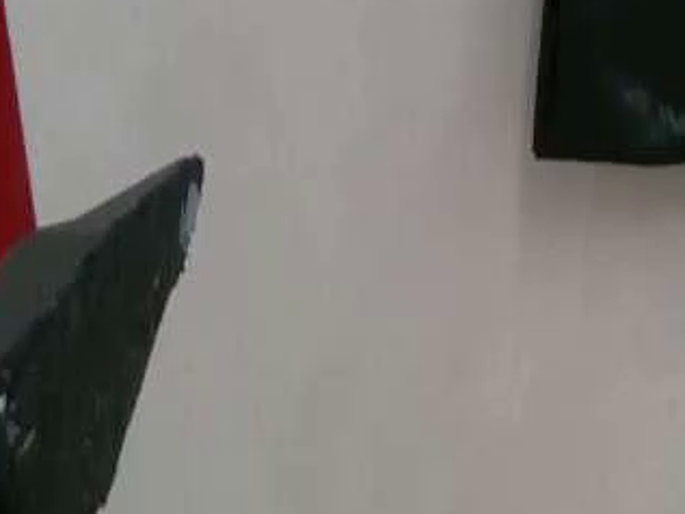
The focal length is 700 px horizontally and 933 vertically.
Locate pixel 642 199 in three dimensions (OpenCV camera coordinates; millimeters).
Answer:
(254, -36, 565)

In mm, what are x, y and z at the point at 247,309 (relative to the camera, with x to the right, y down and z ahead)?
(-77, 32, 600)

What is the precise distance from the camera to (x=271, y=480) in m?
0.659

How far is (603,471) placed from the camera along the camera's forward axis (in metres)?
0.659

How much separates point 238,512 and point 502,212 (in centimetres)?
32.0

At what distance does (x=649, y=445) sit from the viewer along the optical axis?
0.650 metres

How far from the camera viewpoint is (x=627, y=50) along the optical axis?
18.16 inches

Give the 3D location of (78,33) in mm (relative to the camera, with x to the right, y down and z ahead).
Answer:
(-190, -123, 523)

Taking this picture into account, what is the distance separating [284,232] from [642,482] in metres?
0.393

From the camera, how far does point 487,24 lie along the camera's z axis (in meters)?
0.516

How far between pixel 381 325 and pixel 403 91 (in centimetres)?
15.6

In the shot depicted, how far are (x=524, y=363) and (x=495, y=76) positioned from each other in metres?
0.202

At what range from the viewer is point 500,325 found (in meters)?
0.605

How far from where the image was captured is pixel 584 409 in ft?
2.083

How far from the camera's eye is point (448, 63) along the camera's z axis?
527mm

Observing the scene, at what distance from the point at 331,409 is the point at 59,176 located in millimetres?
266

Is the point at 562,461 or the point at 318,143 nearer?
the point at 318,143

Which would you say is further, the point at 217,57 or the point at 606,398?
the point at 606,398

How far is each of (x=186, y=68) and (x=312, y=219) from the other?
0.428ft

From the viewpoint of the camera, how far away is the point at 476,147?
55.0cm

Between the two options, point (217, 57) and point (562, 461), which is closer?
point (217, 57)
